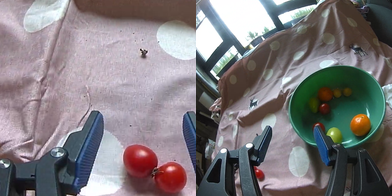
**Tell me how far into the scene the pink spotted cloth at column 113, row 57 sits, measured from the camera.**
Looks like 8.6 inches.

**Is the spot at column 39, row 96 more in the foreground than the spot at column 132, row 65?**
yes

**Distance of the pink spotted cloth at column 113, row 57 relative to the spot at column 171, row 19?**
~4.3 inches

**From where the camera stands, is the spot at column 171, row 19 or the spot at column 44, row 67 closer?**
The spot at column 44, row 67, I think.

